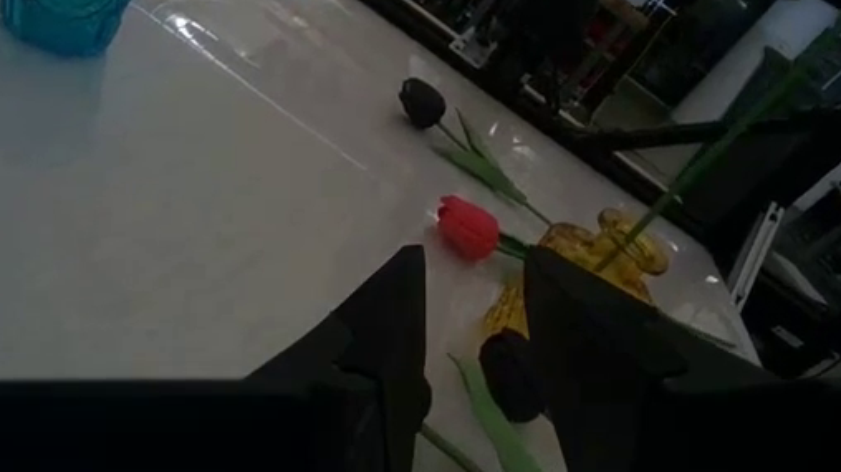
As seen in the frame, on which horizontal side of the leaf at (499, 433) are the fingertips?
left
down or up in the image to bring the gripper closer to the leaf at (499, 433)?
down
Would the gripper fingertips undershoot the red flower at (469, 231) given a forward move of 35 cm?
no
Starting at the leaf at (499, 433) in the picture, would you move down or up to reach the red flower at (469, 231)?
up
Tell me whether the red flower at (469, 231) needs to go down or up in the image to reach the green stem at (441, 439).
down
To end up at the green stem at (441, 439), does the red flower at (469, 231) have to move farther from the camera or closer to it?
closer
